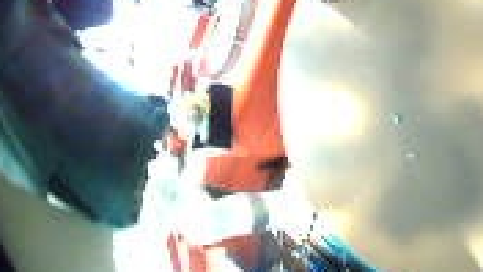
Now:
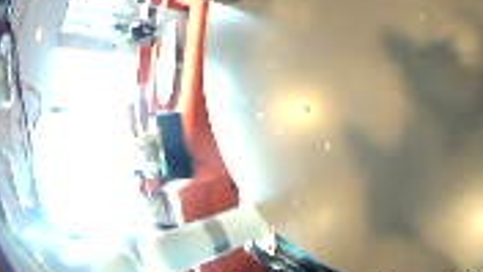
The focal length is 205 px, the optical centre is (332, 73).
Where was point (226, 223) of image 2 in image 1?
[270, 205]
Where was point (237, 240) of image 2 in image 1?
[275, 222]
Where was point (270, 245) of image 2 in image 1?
[300, 234]
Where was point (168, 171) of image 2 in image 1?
[208, 139]
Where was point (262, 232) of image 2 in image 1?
[298, 220]
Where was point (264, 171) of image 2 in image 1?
[331, 165]
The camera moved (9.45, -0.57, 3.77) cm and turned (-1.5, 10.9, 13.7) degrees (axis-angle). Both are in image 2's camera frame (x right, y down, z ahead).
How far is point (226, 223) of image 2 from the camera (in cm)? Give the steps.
In image 1: (270, 205)
Lens distortion: too large to triangulate
Depth by eye ≈ 37.4 cm
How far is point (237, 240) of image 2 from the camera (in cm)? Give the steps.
In image 1: (275, 222)
Lens distortion: too large to triangulate
Depth by eye ≈ 36.5 cm
